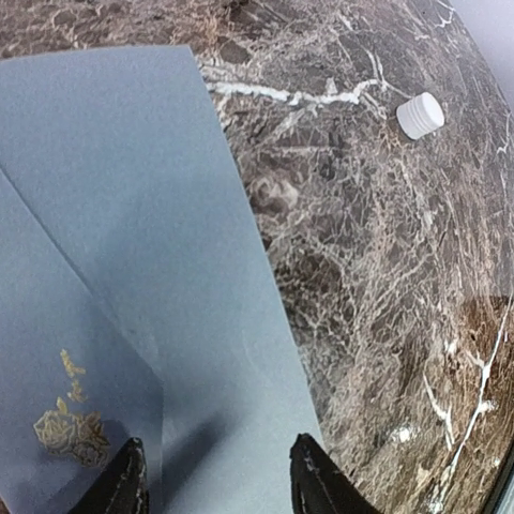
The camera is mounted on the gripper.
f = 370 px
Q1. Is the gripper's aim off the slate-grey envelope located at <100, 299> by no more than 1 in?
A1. nope

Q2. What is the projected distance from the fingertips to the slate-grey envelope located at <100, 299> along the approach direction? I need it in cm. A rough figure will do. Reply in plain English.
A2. Along where the gripper points, the separation between its tips and the slate-grey envelope located at <100, 299> is 3 cm.

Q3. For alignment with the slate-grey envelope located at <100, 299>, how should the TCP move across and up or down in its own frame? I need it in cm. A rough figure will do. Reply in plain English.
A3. The in-plane displacement from the gripper axis to the slate-grey envelope located at <100, 299> amounts to 3 cm left and 3 cm up.

